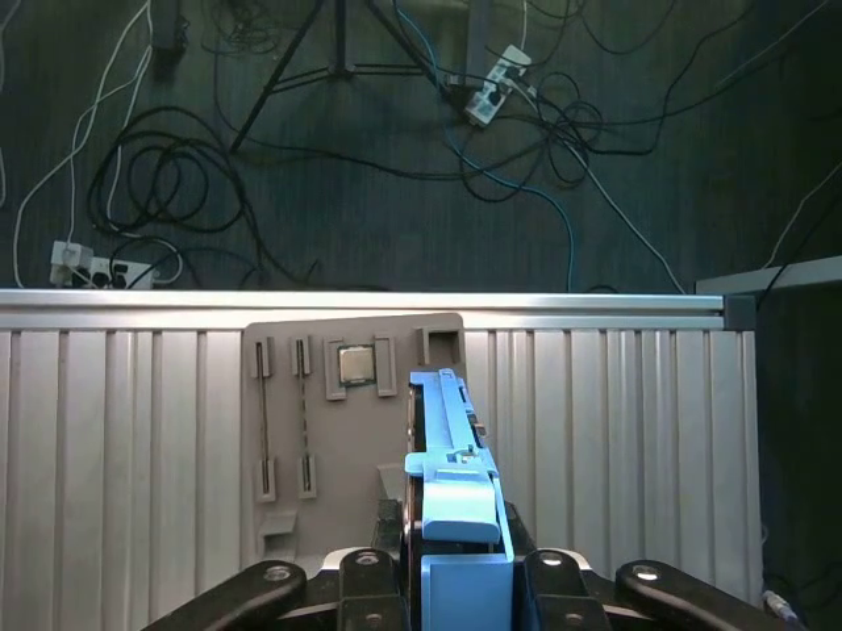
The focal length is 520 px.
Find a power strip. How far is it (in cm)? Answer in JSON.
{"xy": [487, 101], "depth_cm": 142.2}
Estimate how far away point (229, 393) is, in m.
0.486
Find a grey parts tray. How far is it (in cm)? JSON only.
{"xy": [325, 381], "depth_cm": 47.9}
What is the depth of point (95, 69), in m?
1.287
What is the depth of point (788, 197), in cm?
156.8
